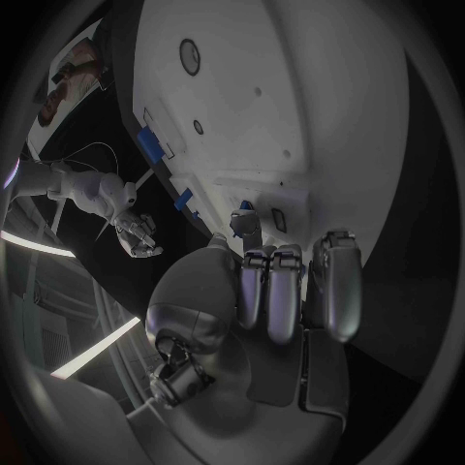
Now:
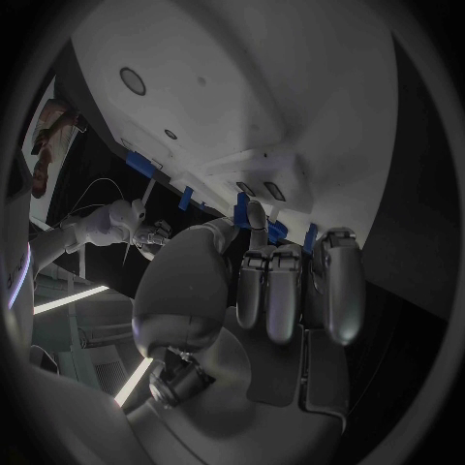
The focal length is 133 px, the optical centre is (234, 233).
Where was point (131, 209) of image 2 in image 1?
[122, 189]
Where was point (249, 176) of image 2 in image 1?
[259, 198]
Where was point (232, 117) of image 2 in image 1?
[269, 136]
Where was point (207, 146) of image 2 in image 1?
[231, 154]
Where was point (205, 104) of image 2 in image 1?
[250, 113]
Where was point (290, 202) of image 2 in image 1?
[289, 236]
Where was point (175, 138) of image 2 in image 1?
[201, 133]
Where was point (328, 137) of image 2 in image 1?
[342, 184]
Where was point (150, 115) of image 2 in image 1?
[187, 99]
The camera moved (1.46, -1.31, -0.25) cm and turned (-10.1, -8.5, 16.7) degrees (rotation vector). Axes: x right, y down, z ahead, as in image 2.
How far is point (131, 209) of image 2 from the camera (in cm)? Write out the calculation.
In image 1: (122, 189)
Lens distortion: too large to triangulate
Estimated depth ≈ 41.5 cm
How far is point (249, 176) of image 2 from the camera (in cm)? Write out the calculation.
In image 1: (259, 198)
Lens distortion: too large to triangulate
Estimated depth ≈ 10.5 cm
